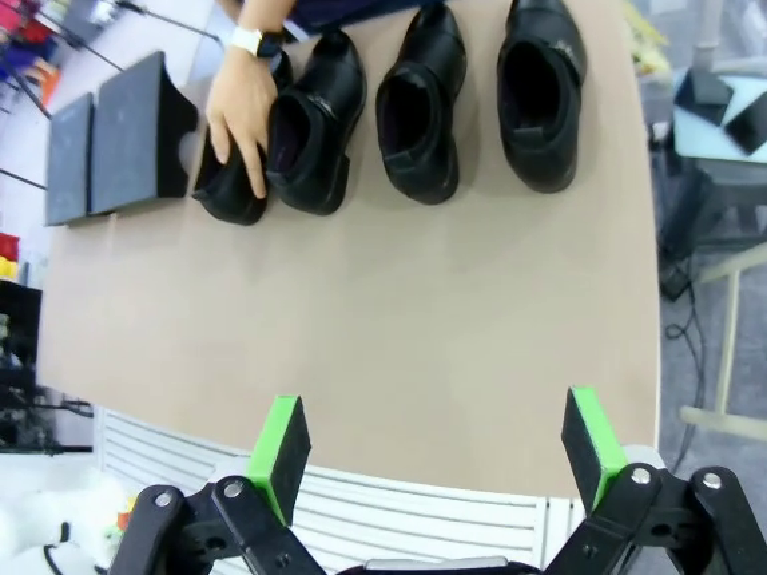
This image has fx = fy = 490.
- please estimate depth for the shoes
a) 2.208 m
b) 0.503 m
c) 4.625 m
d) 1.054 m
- b
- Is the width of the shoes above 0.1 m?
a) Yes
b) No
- b
